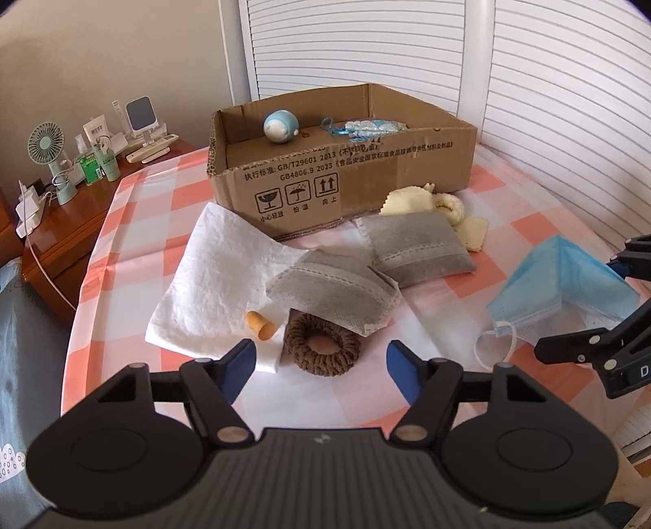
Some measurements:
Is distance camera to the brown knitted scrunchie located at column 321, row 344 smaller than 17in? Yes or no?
yes

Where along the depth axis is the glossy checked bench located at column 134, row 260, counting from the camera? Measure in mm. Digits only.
254

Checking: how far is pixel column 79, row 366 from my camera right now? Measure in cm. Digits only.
17.8

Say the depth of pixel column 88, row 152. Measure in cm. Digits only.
50.0

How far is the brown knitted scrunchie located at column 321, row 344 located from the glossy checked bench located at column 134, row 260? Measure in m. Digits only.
0.201

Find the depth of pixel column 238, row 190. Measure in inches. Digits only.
8.5

